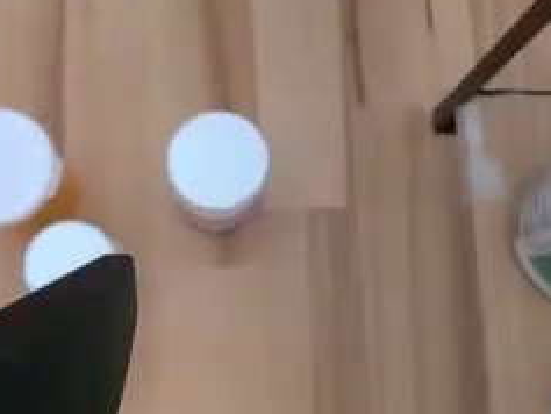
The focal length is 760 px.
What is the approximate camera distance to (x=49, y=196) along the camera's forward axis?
295 mm

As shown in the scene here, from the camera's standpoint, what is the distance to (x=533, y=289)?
318 millimetres

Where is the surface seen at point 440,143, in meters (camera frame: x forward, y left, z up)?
(0.373, -0.083, 0.032)

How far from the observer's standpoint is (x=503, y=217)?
1.058 ft

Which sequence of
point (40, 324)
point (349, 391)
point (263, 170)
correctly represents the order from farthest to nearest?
point (349, 391)
point (263, 170)
point (40, 324)

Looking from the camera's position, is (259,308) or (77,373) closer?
(77,373)

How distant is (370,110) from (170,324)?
14.1cm

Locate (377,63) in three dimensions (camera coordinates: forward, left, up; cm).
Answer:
(37.7, -5.2, 7.3)

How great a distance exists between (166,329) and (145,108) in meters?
0.105

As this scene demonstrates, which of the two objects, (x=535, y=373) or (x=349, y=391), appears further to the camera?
(x=349, y=391)

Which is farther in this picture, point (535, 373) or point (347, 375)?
point (347, 375)

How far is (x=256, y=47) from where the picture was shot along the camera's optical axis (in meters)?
0.374

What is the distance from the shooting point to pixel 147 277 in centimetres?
35.3

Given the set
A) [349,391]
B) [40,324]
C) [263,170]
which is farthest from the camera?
[349,391]

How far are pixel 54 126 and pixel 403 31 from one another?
179 mm

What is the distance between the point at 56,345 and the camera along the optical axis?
0.082 metres

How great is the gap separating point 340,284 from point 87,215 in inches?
4.82

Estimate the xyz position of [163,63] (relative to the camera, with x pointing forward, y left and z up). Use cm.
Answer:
(36.9, 5.4, 7.0)

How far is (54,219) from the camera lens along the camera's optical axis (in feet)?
1.151

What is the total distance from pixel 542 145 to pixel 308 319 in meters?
0.133

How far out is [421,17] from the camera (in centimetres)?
38.3

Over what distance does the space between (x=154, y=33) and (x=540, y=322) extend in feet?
0.735

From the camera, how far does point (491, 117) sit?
32.9 cm
